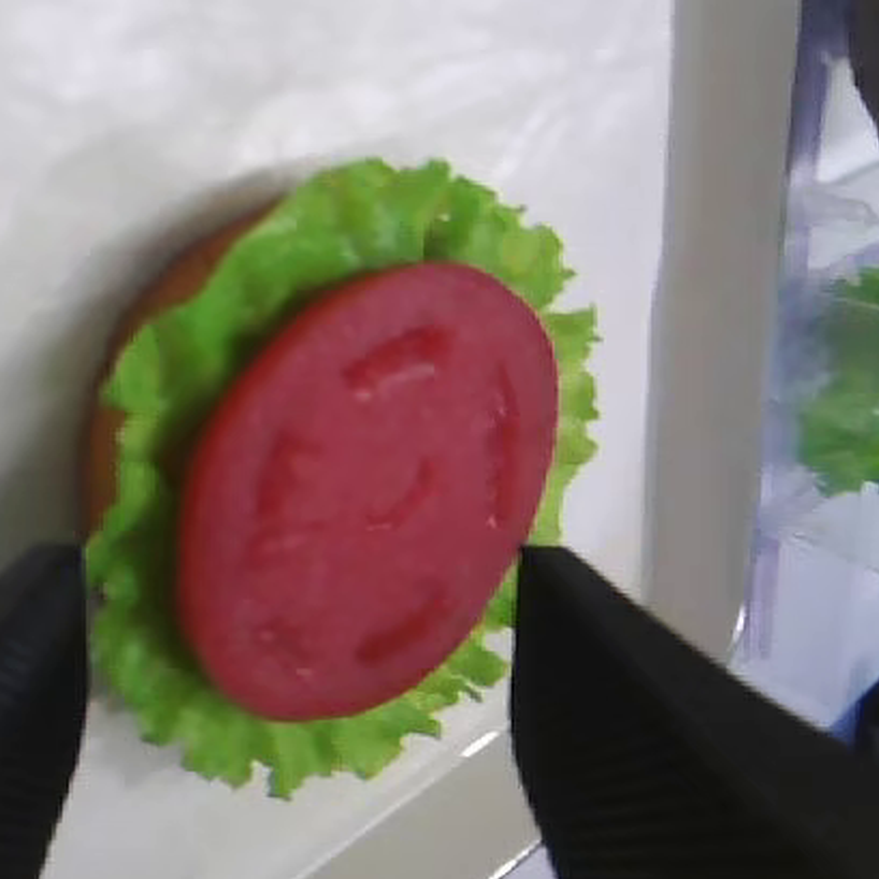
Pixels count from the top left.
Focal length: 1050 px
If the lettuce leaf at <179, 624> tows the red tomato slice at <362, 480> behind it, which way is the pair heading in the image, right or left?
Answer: Left
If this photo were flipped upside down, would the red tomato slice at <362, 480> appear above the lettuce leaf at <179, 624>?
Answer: No
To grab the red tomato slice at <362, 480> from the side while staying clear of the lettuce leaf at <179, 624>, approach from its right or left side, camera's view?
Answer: Right
